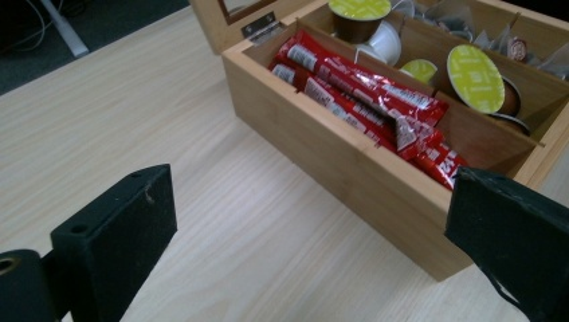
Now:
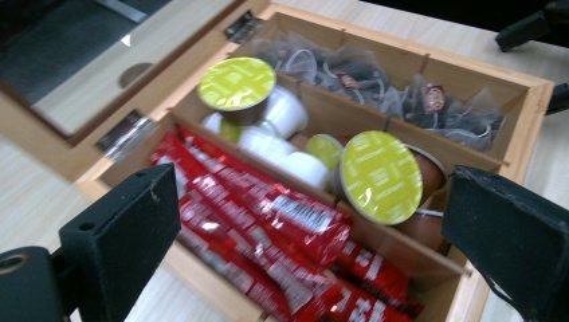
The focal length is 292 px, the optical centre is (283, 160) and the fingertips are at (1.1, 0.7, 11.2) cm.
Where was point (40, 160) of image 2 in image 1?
[207, 25]
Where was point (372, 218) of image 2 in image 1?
[467, 101]
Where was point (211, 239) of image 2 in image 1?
[336, 96]
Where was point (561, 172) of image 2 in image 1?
out of view
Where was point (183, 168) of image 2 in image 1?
[312, 52]
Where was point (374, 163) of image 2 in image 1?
[472, 66]
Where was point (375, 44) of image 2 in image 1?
[472, 2]
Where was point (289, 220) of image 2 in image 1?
[396, 97]
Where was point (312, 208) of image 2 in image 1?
[413, 95]
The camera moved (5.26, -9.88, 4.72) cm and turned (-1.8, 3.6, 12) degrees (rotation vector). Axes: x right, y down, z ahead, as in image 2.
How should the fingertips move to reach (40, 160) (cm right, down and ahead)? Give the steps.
Match in image 1: (207, 25)
Lens distortion: small
Corrected for the turn = (207, 25) rotated by (1.8, -3.6, -12) degrees = (157, 32)
Parallax in y = 32 − 160 = -128 px
Pixels from centre = 32 − 160 = -128 px
Depth = (focal length × move down − pixels from centre × move ahead) / parallax = (292 × (-9.88) − (-128) × 4.72) / (-128) = (-2884.96 − (-604.16)) / (-128) = -2280.8 / (-128) = 17.8 cm
Right of the camera ≈ -15.0 cm
Down from the camera ≈ 0.0 cm
From the fingertips = (right, down, depth) − fingertips = (-15.0, 0.0, 17.8) − (1.1, 0.7, 11.2) = (-16.1, -0.7, 6.6) cm
Between the fingers? no
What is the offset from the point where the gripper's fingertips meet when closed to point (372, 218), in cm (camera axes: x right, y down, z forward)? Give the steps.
Match in image 1: (467, 101)
Lens distortion: small
Corrected for the turn = (467, 101) rotated by (1.8, -3.6, -12) degrees = (427, 59)
Parallax in y = 59 − 218 = -159 px
Pixels from centre = 59 − 160 = -101 px
Depth = (focal length × move down − pixels from centre × move ahead) / parallax = (292 × (-9.88) − (-101) × 4.72) / (-159) = (-2884.96 − (-476.72)) / (-159) = -2408.24 / (-159) = 15.1 cm
Right of the camera = (x − centre x) × depth / focal length = (372 − 283) × 15.1 / 292 = 4.6 cm
Down from the camera = (y − centre y) × depth / focal length = (218 − 160) × 15.1 / 292 = 3.0 cm
From the fingertips = (right, down, depth) − fingertips = (4.6, 3.0, 15.1) − (1.1, 0.7, 11.2) = (3.5, 2.3, 3.9) cm
Between the fingers? no
